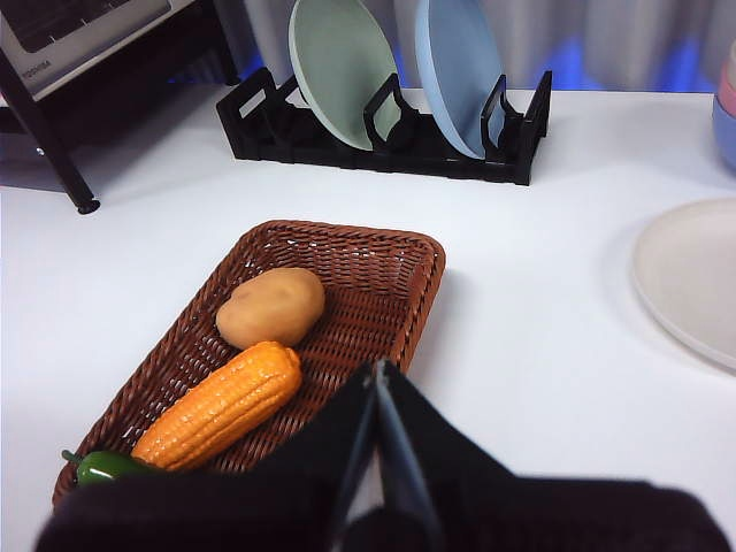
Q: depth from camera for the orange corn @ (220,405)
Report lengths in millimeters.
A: Its depth is about 359 mm.
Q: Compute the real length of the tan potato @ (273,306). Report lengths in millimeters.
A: I'd say 86 mm.
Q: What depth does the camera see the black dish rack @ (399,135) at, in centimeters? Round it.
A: Roughly 67 cm from the viewpoint.
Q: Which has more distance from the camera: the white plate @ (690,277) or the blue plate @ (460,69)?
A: That's the blue plate.
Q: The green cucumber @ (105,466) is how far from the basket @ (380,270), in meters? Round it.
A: Straight line: 0.26 m.
